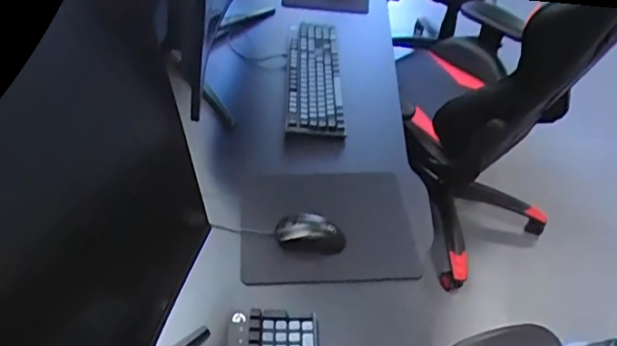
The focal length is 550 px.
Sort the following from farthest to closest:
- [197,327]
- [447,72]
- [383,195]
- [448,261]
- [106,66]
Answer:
[447,72], [448,261], [383,195], [106,66], [197,327]

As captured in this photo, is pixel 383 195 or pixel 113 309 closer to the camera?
pixel 113 309

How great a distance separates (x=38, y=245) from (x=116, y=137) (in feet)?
0.85

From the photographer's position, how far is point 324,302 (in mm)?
905

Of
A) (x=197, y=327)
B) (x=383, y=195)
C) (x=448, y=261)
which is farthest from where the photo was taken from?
(x=448, y=261)

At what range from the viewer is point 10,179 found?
3.186ft

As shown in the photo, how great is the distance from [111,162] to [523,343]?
0.77 m

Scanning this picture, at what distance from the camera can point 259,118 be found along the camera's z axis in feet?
4.17

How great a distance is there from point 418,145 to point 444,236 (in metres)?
0.38

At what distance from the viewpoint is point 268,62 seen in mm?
1347

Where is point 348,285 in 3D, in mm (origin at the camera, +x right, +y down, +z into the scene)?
(66, 186, 905)

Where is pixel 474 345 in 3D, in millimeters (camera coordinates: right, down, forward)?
(280, 291, 925)

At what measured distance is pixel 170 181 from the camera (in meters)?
0.92

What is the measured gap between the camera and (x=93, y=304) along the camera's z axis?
980mm

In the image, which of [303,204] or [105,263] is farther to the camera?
[303,204]

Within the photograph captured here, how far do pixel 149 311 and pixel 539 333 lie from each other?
687 mm

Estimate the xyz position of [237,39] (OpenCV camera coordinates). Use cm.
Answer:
(-18.1, -34.0, 139.7)

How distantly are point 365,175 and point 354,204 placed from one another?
12.1 centimetres

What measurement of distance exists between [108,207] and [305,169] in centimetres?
41.4

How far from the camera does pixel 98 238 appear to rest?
0.96 m

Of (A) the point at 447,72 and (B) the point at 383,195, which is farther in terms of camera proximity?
(A) the point at 447,72

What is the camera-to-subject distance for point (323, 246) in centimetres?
96.0

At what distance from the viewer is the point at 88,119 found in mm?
921
